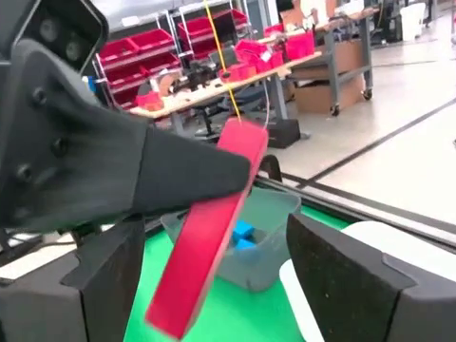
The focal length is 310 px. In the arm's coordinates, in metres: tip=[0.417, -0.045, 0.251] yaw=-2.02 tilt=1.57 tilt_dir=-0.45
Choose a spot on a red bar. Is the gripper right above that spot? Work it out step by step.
Red bar: at (206, 237)
Going straight down, the gripper lands at: (214, 225)
Offset right in the picture ≈ -0.003 m
Offset up in the picture ≈ -0.005 m
Picture right, in the arm's axes = (cos(yaw), sin(yaw)) = (cos(-2.02), sin(-2.02)) = (-0.434, -0.901)
Picture up, in the arm's axes = (-sin(yaw), cos(yaw)) = (0.901, -0.434)
Move = offset right × picture right + offset up × picture up = -0.003 × (-0.434, -0.901) + (-0.005) × (0.901, -0.434) = (-0.003, 0.005) m
Target = tip + move = (0.417, -0.045) + (-0.003, 0.005) = (0.414, -0.040) m
Distance to move = √((-0.003)² + 0.005²) = 0.006 m
Lined up (within 0.02 m)? 0.006 < 0.02, so yes
